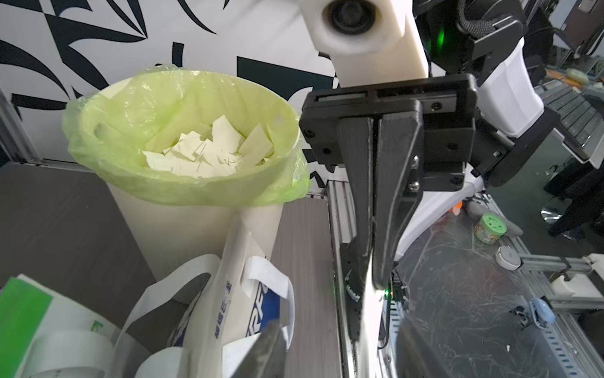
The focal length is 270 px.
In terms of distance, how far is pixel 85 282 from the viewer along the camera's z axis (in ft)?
1.68

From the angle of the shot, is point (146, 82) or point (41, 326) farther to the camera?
point (146, 82)

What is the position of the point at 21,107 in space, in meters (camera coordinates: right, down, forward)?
(-0.598, -0.167, 0.658)

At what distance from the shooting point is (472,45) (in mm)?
195

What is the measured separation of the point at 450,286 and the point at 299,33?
2.033 ft

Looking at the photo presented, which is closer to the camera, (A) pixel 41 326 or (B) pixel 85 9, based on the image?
(A) pixel 41 326

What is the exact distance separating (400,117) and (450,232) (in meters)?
0.70

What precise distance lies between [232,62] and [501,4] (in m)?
0.51

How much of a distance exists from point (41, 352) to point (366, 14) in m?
0.31

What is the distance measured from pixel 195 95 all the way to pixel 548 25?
0.67 meters

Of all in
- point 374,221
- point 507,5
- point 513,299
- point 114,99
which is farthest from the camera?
point 513,299

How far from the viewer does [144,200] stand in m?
0.32

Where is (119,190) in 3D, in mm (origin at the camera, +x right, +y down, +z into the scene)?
(-206, 1, 335)

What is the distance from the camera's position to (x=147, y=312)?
0.32 m

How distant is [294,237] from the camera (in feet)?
2.09

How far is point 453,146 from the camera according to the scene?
0.501ft

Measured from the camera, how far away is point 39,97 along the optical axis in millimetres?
642

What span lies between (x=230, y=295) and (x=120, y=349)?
125 millimetres

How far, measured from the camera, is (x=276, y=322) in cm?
9.3

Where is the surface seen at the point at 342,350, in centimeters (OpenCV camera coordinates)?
(7.6, 27.0, 47.5)

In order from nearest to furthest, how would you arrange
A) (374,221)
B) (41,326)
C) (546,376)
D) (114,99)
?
1. (374,221)
2. (41,326)
3. (114,99)
4. (546,376)

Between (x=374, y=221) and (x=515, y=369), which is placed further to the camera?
(x=515, y=369)

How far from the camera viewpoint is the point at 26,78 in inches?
24.26
